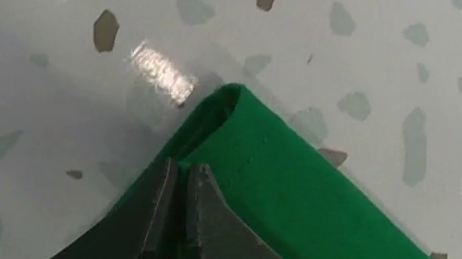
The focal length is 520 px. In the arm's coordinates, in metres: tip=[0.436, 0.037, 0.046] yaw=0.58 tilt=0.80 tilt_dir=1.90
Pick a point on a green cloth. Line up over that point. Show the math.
Green cloth: at (278, 183)
Going straight down, the gripper lands at: (162, 151)
Error right in the picture ≈ 0.046 m
Error up in the picture ≈ -0.016 m
Picture right, in the arm's axes = (cos(yaw), sin(yaw)) = (cos(0.58), sin(0.58)) = (0.836, 0.548)
Picture up, in the arm's axes = (-sin(yaw), cos(yaw)) = (-0.548, 0.836)
Move = error right × picture right + error up × picture up = 0.046 × (0.836, 0.548) + (-0.016) × (-0.548, 0.836) = (0.047, 0.012) m
Target = tip + move = (0.436, 0.037) + (0.047, 0.012) = (0.483, 0.049) m
Distance to move = √(0.047² + 0.012²) = 0.049 m
Already lined up (within 0.02 m)? 0.049 ≥ 0.02, so no
